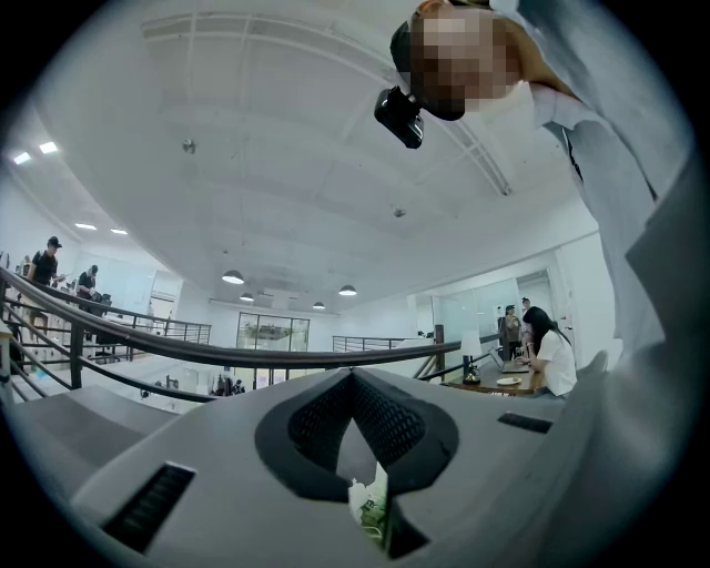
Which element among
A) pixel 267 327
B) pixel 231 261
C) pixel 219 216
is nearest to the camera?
pixel 219 216

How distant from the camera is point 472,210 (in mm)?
2872

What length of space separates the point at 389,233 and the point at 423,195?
4.800 feet

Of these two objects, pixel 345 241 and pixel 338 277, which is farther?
pixel 338 277

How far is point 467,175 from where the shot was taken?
2.283m

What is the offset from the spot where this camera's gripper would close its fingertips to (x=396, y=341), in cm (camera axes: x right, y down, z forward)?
(123.4, 167.4, 460.5)

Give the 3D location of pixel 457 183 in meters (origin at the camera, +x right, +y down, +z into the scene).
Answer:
(1.874, -1.816, 2.491)

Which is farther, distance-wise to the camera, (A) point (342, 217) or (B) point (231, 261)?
(B) point (231, 261)

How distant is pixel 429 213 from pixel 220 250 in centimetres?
604.2

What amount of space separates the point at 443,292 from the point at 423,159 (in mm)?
3990

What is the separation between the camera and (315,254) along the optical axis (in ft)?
16.363

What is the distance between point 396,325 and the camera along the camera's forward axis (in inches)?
192.64

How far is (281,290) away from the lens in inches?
255.98

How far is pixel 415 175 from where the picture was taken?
2.506m

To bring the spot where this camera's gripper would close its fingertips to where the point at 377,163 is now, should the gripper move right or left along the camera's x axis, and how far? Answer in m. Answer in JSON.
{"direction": "right", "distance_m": 0.363}

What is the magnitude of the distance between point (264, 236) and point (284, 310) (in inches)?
144.91

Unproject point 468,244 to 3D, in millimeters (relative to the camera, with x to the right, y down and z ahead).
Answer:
(2309, -780, 2953)

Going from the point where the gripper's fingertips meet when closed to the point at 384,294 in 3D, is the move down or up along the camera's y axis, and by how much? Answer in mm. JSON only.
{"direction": "down", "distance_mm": 303}

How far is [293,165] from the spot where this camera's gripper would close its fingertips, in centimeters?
319.2

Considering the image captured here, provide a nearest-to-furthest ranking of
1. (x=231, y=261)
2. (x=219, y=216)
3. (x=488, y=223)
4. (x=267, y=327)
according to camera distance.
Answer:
1. (x=488, y=223)
2. (x=219, y=216)
3. (x=231, y=261)
4. (x=267, y=327)

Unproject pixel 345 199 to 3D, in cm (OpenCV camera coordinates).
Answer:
(-18.3, -168.7, 313.4)

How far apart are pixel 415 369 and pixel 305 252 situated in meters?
4.218

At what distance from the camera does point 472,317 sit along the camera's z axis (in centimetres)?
428.2

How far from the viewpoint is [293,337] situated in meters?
6.517

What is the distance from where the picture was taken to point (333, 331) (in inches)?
277.89

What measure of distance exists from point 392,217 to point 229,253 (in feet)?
16.627

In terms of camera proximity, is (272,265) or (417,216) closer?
(417,216)
